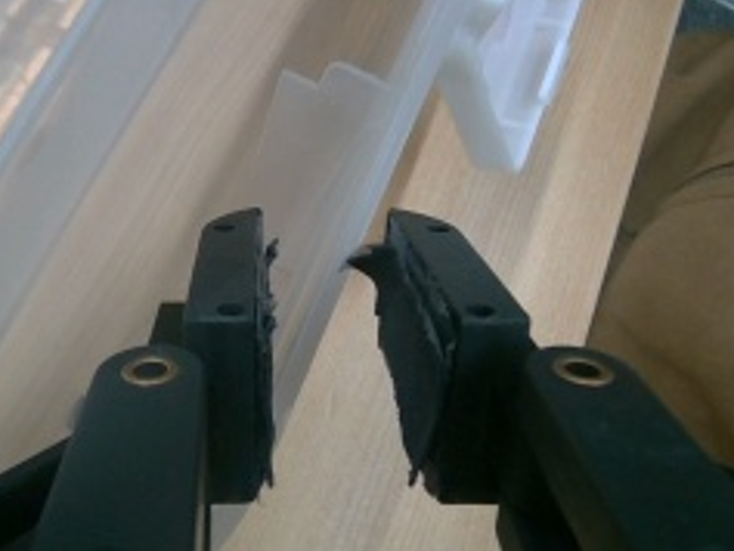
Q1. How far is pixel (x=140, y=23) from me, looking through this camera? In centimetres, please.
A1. 21.4 centimetres

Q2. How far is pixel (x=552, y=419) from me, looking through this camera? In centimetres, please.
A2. 7.1 centimetres

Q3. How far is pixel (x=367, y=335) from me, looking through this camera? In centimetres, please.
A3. 20.7 centimetres

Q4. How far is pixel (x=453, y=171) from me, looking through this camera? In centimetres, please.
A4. 23.3 centimetres

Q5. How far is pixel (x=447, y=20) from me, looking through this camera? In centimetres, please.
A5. 12.3 centimetres

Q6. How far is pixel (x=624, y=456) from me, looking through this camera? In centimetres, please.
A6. 6.6 centimetres

